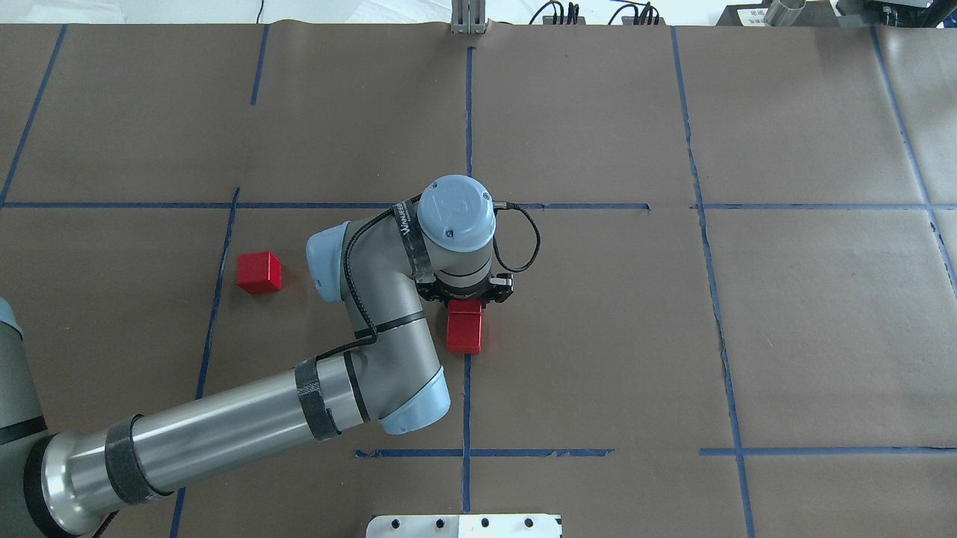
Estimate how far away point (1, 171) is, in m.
0.908
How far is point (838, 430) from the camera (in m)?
0.771
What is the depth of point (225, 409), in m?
0.485
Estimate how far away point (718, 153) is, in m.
0.938
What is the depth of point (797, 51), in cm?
102.5
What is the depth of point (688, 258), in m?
0.864
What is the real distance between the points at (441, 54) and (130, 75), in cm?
58.6
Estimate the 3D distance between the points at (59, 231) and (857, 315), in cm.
131.0
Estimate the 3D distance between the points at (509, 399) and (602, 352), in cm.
16.3
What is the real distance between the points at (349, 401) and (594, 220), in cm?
54.6
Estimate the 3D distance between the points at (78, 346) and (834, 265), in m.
1.212
